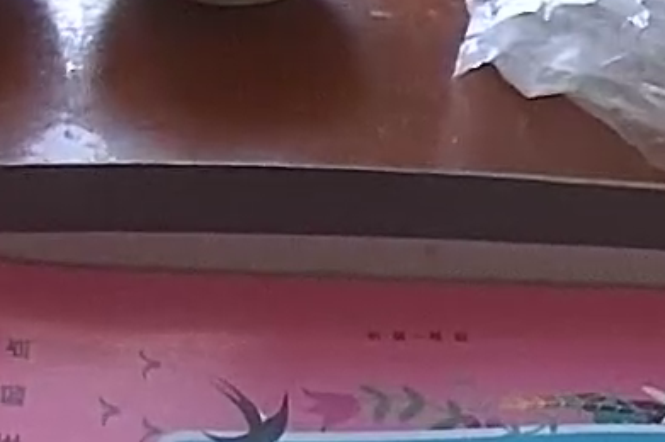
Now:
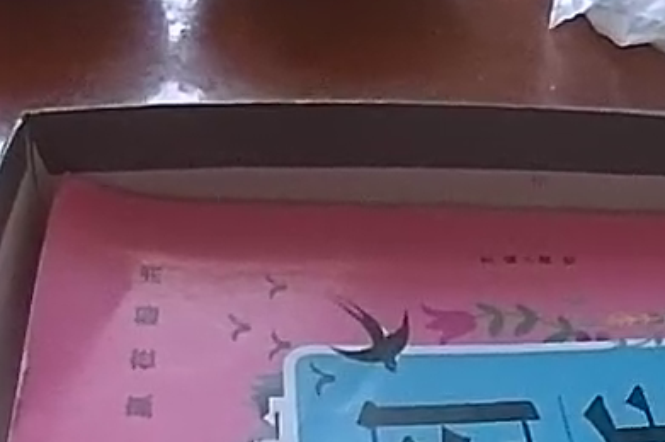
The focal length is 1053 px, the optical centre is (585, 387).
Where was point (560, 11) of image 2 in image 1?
[467, 57]
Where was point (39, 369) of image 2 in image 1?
out of view
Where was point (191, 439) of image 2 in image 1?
out of view
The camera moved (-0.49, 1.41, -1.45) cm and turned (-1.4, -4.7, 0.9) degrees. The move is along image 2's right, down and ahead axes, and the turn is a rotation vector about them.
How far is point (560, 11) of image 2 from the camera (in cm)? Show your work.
Same point in image 1: (467, 57)
Lens distortion: too large to triangulate
Depth by eye ≈ 34.8 cm
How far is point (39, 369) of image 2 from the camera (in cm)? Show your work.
Same point in image 1: out of view, so can't triangulate
Depth by eye ≈ 19.7 cm
